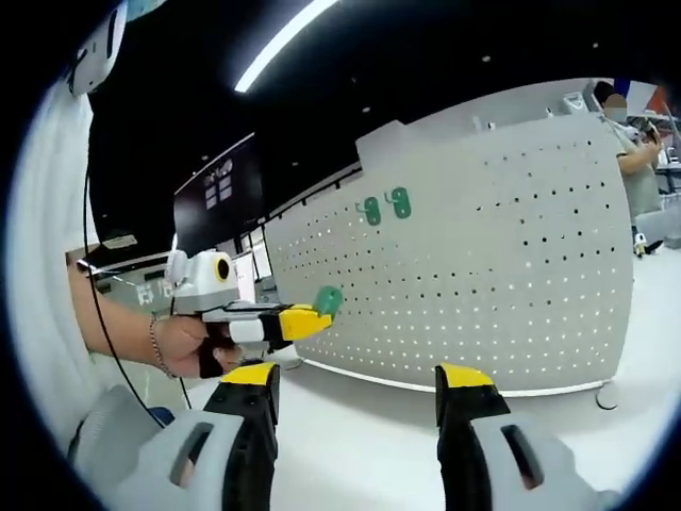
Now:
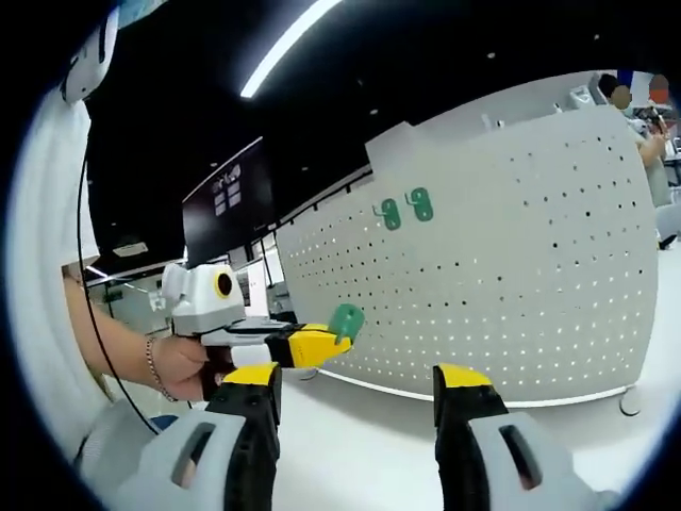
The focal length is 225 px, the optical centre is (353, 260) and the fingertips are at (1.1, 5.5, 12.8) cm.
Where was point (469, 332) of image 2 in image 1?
[444, 322]
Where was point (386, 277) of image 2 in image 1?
[367, 269]
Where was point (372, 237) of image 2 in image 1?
[355, 232]
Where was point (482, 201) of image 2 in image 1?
[458, 201]
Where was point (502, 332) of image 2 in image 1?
[475, 323]
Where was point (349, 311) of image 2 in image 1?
[331, 292]
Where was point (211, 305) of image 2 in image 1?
[211, 287]
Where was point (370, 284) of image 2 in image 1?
[352, 276]
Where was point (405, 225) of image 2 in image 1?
[385, 221]
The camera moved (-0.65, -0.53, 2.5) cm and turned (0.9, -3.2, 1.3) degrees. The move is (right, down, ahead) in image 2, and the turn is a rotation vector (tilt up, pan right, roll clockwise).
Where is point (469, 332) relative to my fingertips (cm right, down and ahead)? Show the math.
In image 1: (444, 322)
Lens distortion: too large to triangulate
Depth by eye: about 26.3 cm
Right of the camera: about 15.6 cm
Down from the camera: about 9.7 cm
From the fingertips = (right, down, depth) - fingertips = (15.6, 9.7, 26.3) - (1.1, 5.5, 12.8) = (14.5, 4.2, 13.5) cm
If I closed now, would that point be between the fingertips? no
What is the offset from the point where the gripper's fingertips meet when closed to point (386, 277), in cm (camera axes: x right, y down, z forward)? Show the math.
In image 1: (367, 269)
Lens distortion: small
With the camera's turn undone = (367, 269) rotated by (-0.9, 3.2, -1.3) degrees = (380, 272)
Parallax in x = 380 - 386 = -6 px, too small to triangulate
Depth by eye: about 34.1 cm
Right of the camera = (x - centre x) * depth / focal length = (386 - 353) * 34.1 / 225 = 5.0 cm
Down from the camera = (y - centre y) * depth / focal length = (277 - 260) * 34.1 / 225 = 2.6 cm
From the fingertips = (right, down, depth) - fingertips = (5.0, 2.6, 34.1) - (1.1, 5.5, 12.8) = (3.9, -2.9, 21.3) cm
If I closed now, would that point be between the fingertips? no
